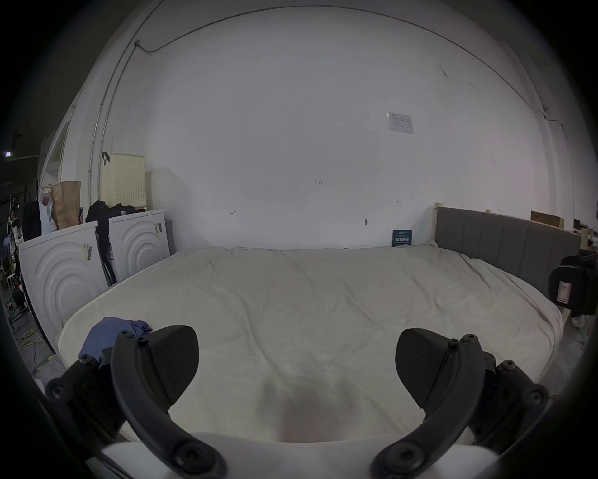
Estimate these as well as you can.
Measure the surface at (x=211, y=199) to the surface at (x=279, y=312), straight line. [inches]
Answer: 43.3 in
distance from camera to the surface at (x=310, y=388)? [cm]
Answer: 25.2 cm
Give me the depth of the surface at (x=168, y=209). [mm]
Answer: 1272 mm
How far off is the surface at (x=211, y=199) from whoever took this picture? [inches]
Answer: 48.7 in
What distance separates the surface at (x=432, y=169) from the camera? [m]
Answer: 1.093 m
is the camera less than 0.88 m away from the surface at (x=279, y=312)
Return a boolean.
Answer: True
